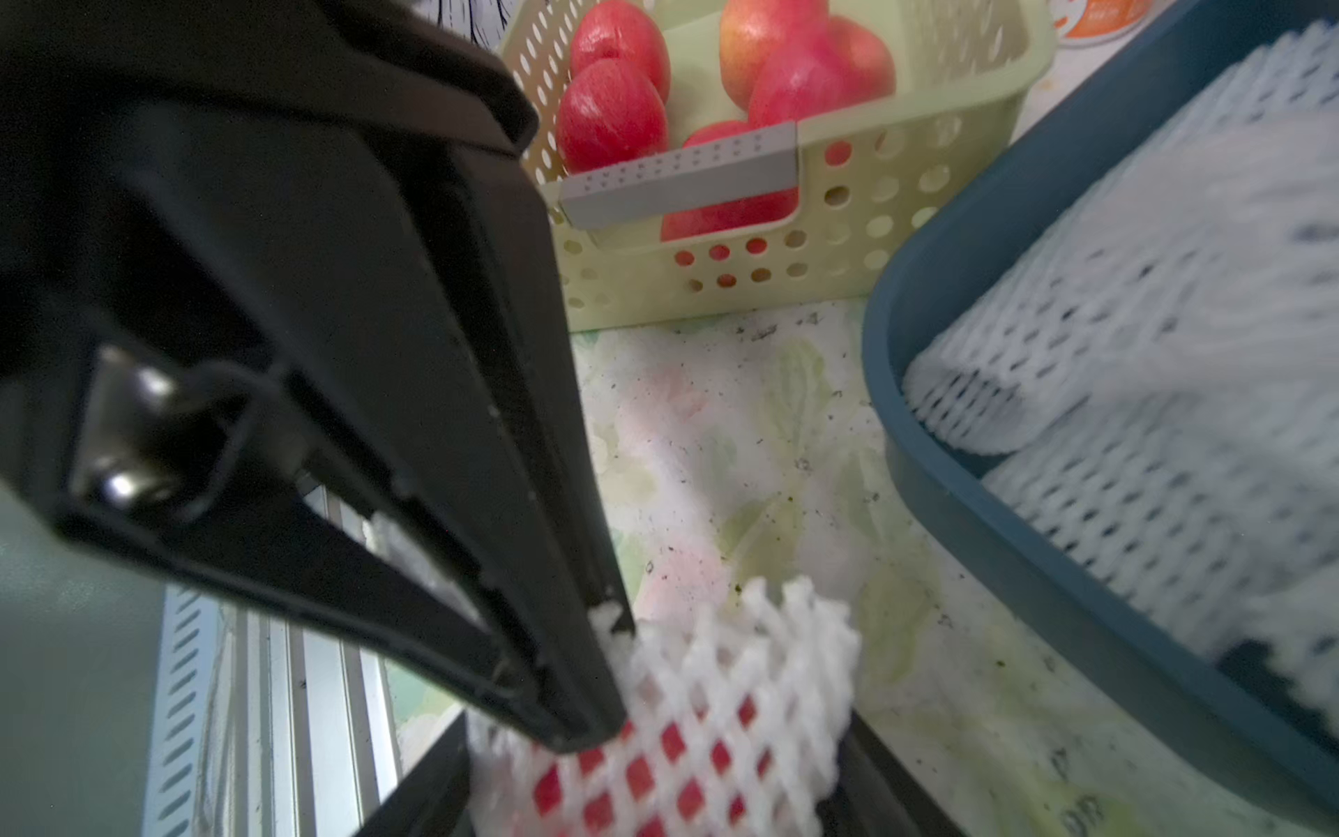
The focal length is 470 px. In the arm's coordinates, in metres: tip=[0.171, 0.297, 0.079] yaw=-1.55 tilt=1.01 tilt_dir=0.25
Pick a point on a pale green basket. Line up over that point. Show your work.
Pale green basket: pixel (973, 50)
Where the gripper would land: (660, 704)
Offset right in the picture ≈ 0.108 m
Offset up in the picture ≈ 0.183 m
Picture right, in the arm's axes = (cos(yaw), sin(yaw)) = (cos(-1.55), sin(-1.55)) = (0.021, -1.000)
Picture up, in the arm's axes = (-sin(yaw), cos(yaw)) = (1.000, 0.021)
Move = offset right × picture right + offset up × picture up = 0.108 × (0.021, -1.000) + 0.183 × (1.000, 0.021) = (0.185, -0.104) m
New position = tip + move = (0.171, 0.297) + (0.185, -0.104) = (0.356, 0.193) m
Length of the move = √(0.185² + (-0.104)²) = 0.212 m
Lined up before moving (within 0.02 m)? 0.212 ≥ 0.02, so no
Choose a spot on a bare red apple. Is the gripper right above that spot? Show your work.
Bare red apple: pixel (746, 54)
Where the gripper would land: (660, 704)
Offset right in the picture ≈ 0.035 m
Offset up in the picture ≈ 0.262 m
Picture right, in the arm's axes = (cos(yaw), sin(yaw)) = (cos(-1.55), sin(-1.55)) = (0.021, -1.000)
Picture up, in the arm's axes = (-sin(yaw), cos(yaw)) = (1.000, 0.021)
Move = offset right × picture right + offset up × picture up = 0.035 × (0.021, -1.000) + 0.262 × (1.000, 0.021) = (0.263, -0.029) m
New position = tip + move = (0.171, 0.297) + (0.263, -0.029) = (0.434, 0.268) m
Length of the move = √(0.263² + (-0.029)²) = 0.265 m
Lined up (within 0.02 m)? 0.265 ≥ 0.02, so no
